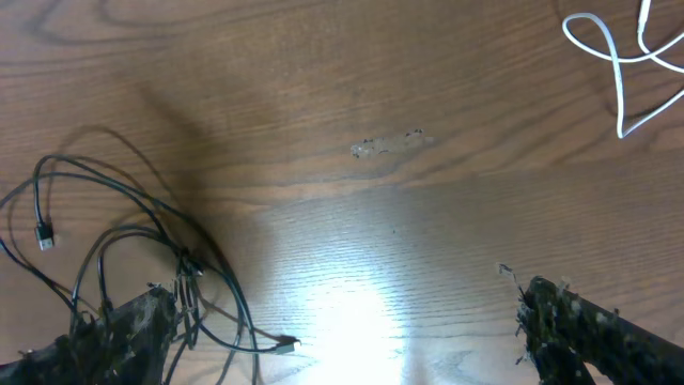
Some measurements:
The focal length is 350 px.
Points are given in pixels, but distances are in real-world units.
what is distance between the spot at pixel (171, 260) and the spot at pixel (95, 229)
4.3 in
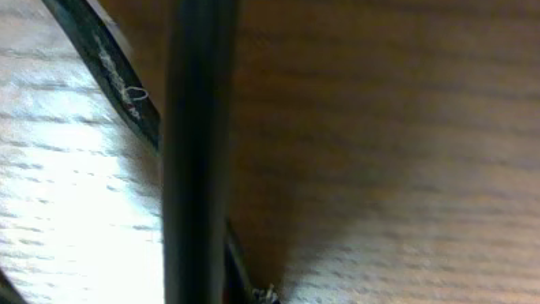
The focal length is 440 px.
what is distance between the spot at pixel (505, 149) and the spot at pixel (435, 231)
0.7 in
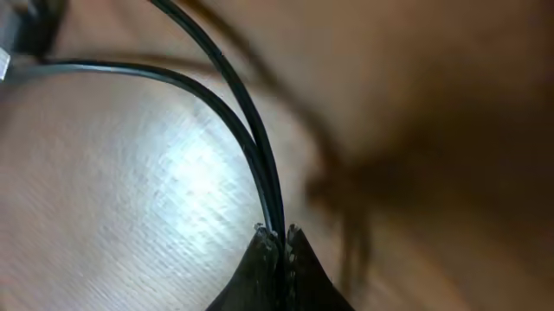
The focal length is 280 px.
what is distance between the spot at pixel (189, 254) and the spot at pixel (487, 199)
5.0 in
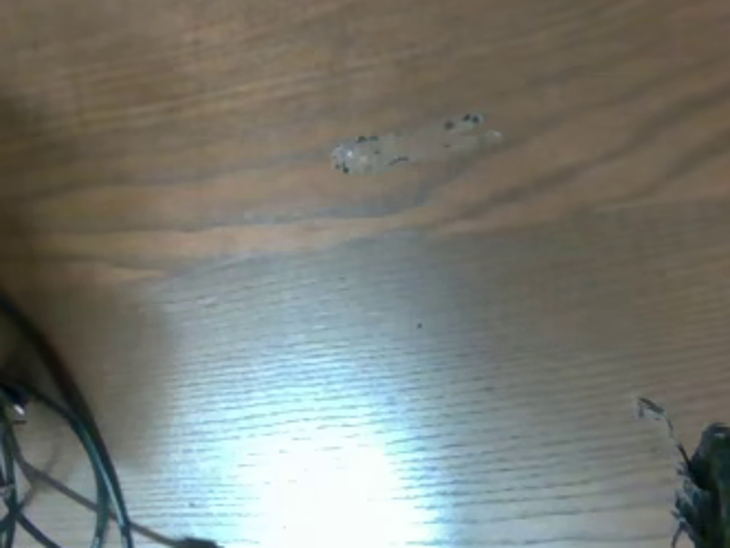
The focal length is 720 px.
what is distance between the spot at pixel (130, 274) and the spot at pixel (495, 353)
7.6 in
